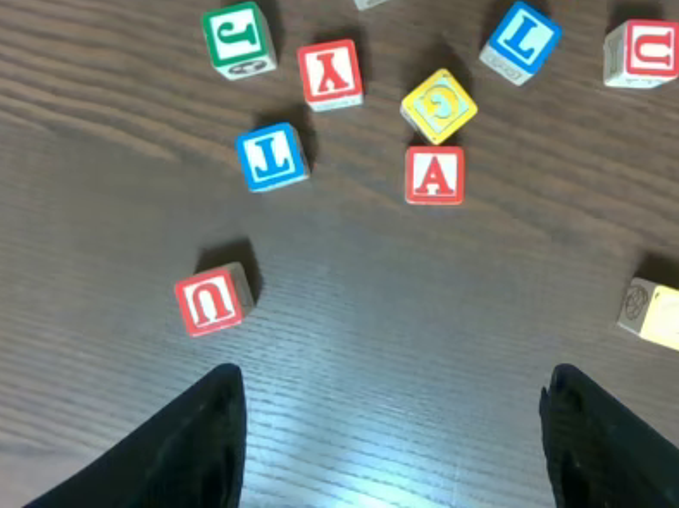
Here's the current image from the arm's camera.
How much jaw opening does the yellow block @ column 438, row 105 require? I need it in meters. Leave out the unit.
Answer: 0.031
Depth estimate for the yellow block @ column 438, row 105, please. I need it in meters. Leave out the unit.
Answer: 0.297
